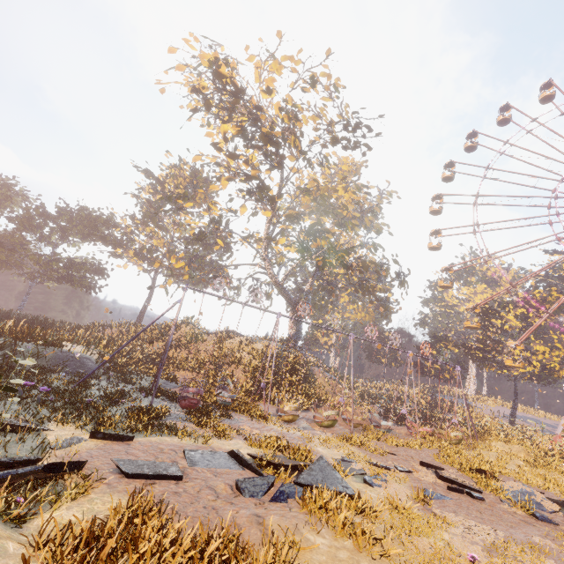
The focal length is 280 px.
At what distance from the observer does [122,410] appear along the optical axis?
11562 mm

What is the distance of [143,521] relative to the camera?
16.7 feet

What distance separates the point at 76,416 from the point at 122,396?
160 inches

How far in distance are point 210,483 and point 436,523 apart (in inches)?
227

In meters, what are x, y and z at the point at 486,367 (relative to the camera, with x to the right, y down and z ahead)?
(31.13, 12.92, 42.84)

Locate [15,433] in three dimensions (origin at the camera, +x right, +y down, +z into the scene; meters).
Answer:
(-7.08, 4.01, 7.48)

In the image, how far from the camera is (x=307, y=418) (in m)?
19.9

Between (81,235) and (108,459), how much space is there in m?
46.7

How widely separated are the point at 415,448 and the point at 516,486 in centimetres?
515

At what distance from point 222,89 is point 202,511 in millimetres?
24171

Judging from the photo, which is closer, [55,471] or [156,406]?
[55,471]

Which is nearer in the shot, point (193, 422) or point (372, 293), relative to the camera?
point (193, 422)

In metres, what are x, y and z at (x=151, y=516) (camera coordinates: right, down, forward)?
(-2.39, 4.29, 5.15)

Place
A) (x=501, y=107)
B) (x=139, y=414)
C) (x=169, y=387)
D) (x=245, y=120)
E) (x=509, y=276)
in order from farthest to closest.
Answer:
(x=509, y=276), (x=501, y=107), (x=245, y=120), (x=169, y=387), (x=139, y=414)

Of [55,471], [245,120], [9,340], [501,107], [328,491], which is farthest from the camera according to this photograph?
[501,107]

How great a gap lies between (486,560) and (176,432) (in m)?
9.09

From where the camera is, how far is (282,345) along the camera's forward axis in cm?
3203

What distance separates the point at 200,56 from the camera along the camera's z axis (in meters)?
18.3

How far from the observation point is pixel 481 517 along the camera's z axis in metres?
9.07

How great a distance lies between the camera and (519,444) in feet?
75.3

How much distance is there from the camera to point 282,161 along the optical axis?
2538cm

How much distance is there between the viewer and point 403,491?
9648mm

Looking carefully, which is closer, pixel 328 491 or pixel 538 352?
pixel 328 491
